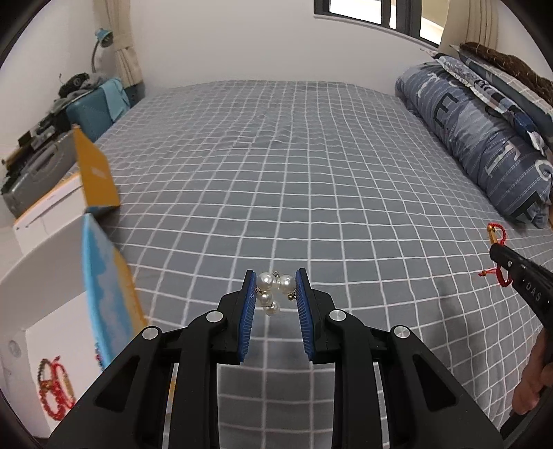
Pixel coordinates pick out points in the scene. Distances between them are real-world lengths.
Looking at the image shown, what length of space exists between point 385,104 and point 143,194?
0.993 metres

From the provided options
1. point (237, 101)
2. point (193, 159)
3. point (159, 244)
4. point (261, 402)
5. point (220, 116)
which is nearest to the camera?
point (261, 402)

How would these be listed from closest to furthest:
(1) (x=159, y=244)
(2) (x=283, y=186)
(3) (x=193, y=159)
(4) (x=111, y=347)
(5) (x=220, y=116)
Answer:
(4) (x=111, y=347) → (1) (x=159, y=244) → (2) (x=283, y=186) → (3) (x=193, y=159) → (5) (x=220, y=116)

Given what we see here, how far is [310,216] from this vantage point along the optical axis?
13.62 inches

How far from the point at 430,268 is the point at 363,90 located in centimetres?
93.6

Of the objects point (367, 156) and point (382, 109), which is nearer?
point (367, 156)

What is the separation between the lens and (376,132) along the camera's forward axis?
0.624 meters

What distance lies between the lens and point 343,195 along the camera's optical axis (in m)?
0.387

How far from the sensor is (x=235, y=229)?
1.060ft

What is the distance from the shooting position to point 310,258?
287mm

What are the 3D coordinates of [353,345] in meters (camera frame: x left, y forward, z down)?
(-0.025, 0.058, 0.038)

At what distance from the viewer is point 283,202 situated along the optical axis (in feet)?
1.214

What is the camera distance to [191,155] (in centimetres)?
50.2

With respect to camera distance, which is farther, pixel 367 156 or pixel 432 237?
pixel 367 156

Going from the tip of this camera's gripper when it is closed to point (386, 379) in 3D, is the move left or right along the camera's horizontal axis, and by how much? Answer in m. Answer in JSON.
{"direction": "right", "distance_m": 0.038}

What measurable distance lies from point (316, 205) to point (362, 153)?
0.919 feet

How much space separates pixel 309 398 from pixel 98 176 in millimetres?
438

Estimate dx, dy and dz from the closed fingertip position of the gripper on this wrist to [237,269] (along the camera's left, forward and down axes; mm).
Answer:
(50, 144, 21)

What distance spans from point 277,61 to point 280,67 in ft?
0.114

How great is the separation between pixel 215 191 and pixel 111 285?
0.263m

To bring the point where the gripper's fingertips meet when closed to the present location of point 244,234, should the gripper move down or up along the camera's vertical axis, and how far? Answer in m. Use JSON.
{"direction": "up", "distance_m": 0.023}

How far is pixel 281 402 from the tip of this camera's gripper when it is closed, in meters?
0.150

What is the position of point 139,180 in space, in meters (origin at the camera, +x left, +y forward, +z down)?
(0.330, 0.431, -0.113)

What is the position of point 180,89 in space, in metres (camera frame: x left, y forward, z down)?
(0.491, 0.856, -0.718)

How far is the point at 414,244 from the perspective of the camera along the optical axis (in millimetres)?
300

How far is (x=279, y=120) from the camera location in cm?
64.7

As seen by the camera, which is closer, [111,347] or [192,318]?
[111,347]
